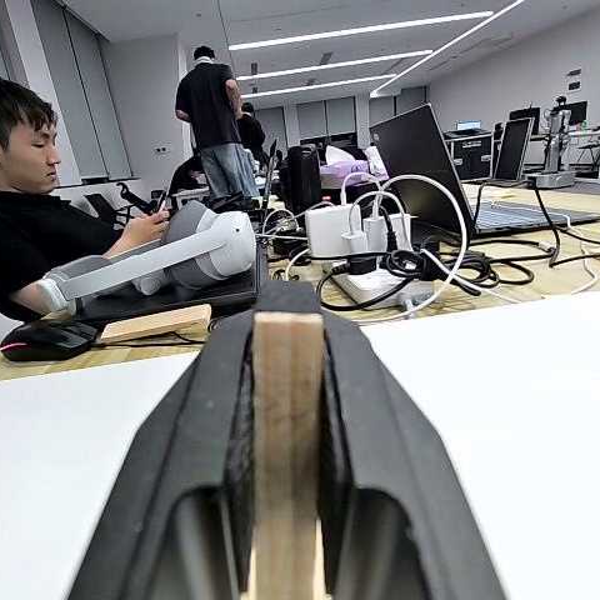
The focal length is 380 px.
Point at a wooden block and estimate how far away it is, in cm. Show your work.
Location: (195, 318)
Endpoints: (101, 334), (210, 316)
Span in the image = sqrt((210 - 101)**2 + (334 - 316)**2) = 110 px
Physical span ~ 12.6 cm
Depth = focal length * physical span / span in the image = 380 * 12.6 / 110 = 43.5 cm
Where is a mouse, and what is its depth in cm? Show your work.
Location: (39, 340)
Endpoints: (1, 342), (95, 339)
Span in the image = sqrt((95 - 1)**2 + (342 - 339)**2) = 94 px
Physical span ~ 9.8 cm
Depth = focal length * physical span / span in the image = 380 * 9.8 / 94 = 39.6 cm
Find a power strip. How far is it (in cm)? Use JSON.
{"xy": [364, 288], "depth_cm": 42.4}
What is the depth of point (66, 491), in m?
0.22
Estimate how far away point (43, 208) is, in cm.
87.2
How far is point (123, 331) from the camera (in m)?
0.42
